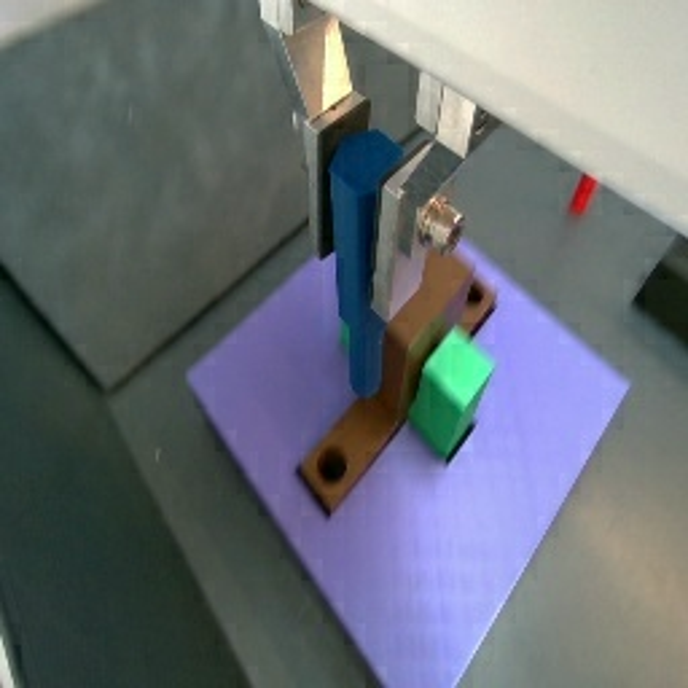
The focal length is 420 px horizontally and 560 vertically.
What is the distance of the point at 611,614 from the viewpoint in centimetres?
28.6

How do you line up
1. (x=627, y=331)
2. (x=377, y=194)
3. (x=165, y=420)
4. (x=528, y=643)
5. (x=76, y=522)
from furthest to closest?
(x=627, y=331)
(x=165, y=420)
(x=528, y=643)
(x=76, y=522)
(x=377, y=194)

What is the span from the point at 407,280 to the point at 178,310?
12.00 inches

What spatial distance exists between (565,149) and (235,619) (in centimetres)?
29.9

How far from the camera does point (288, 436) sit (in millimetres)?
289

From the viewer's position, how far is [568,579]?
29.6cm

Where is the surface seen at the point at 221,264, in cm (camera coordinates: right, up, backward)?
(-10.9, 5.9, -40.3)

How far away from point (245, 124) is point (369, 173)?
317mm

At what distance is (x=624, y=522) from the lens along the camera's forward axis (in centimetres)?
31.2

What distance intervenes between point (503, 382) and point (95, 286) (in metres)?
0.33

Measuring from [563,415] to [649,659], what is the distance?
12.8 centimetres

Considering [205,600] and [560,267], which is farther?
[560,267]

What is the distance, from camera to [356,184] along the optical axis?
0.12m

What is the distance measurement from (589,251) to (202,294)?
0.39m

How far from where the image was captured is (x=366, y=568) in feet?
0.83

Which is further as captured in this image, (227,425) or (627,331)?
(627,331)

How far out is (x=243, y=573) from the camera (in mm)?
302

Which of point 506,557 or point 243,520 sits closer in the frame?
point 506,557

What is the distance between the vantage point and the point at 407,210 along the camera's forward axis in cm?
10.9

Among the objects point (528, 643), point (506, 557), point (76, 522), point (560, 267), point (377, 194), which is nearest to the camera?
point (377, 194)

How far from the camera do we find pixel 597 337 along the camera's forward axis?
38.2 centimetres

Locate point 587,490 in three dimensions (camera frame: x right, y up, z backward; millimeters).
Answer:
(195, -83, -323)

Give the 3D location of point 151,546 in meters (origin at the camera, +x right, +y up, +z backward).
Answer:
(-0.124, -0.101, -0.282)
